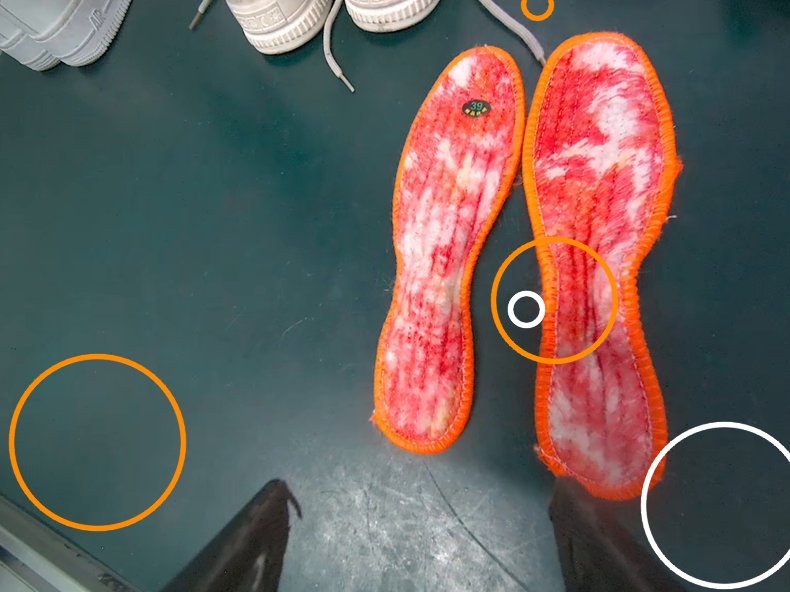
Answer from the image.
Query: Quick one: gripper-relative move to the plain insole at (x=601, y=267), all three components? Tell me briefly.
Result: Move 0.09 meters right, 0.03 meters up and 0.10 meters forward.
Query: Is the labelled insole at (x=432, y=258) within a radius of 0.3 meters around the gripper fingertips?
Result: Yes
